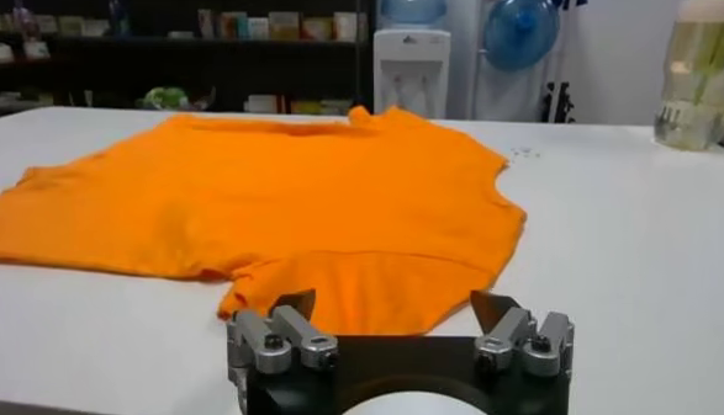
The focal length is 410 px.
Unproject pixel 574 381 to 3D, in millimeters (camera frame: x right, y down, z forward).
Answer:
(115, 94, 217)

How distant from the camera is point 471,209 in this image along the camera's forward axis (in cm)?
39.5

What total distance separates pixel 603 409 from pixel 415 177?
0.308m

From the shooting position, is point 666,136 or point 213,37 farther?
point 213,37

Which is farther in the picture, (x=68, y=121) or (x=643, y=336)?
(x=68, y=121)

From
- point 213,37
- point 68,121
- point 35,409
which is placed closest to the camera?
point 35,409

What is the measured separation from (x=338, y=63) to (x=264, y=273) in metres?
1.794

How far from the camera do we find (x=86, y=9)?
207.8 cm

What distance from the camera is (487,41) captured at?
4.957ft

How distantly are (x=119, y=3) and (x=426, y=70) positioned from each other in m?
1.436

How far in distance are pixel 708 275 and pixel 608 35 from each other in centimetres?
177.5

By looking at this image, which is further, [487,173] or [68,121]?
[68,121]

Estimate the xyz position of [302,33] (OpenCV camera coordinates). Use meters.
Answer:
(-0.265, -0.781, 1.832)

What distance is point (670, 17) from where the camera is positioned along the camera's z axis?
161.5 cm

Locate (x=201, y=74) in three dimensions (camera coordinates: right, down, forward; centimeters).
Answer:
(-81.6, -67.9, 209.2)

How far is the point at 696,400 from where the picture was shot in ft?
0.668

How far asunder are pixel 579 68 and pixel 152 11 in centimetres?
204.0

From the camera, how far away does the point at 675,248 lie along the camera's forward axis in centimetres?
33.0

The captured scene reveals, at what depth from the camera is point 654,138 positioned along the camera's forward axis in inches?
22.92

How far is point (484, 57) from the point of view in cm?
181.8

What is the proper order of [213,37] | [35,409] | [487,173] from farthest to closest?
[213,37] → [487,173] → [35,409]

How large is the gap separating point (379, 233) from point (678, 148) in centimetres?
47.3

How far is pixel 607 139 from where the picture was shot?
590mm
